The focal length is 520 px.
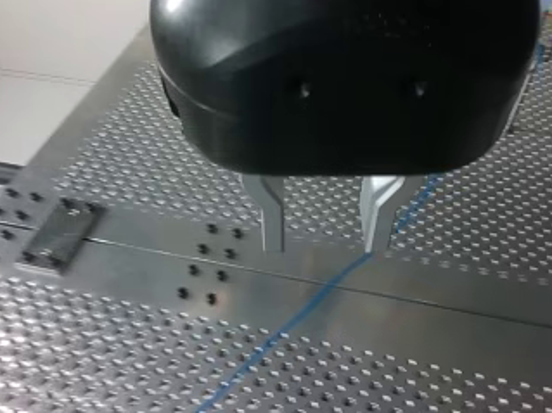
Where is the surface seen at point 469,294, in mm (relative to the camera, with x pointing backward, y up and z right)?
(-529, -90, 197)

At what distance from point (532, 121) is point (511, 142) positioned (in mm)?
65

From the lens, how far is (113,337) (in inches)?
19.21

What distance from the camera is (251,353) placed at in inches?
18.84

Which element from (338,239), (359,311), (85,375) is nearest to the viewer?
(85,375)

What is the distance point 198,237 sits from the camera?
0.577 m

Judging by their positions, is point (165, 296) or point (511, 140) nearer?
point (165, 296)

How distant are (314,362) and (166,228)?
0.735ft

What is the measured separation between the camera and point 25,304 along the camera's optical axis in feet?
1.682

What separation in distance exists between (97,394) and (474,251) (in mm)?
403

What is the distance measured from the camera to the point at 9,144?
1.767m

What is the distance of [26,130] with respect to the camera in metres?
1.815

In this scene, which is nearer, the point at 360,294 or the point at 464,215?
the point at 360,294

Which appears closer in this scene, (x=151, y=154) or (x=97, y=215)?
(x=97, y=215)

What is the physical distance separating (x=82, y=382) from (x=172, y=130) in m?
0.362

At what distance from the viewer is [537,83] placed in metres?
0.803

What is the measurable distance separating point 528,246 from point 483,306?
0.349ft

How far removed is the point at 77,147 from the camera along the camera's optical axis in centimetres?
68.1

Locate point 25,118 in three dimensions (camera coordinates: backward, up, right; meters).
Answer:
(-1.859, 0.306, -0.871)

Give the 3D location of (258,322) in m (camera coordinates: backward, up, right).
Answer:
(-0.502, -0.112, -0.017)

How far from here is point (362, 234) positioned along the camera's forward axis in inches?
22.90

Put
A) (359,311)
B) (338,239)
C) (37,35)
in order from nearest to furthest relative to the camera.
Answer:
(359,311) → (338,239) → (37,35)

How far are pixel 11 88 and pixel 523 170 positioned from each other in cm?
188.4
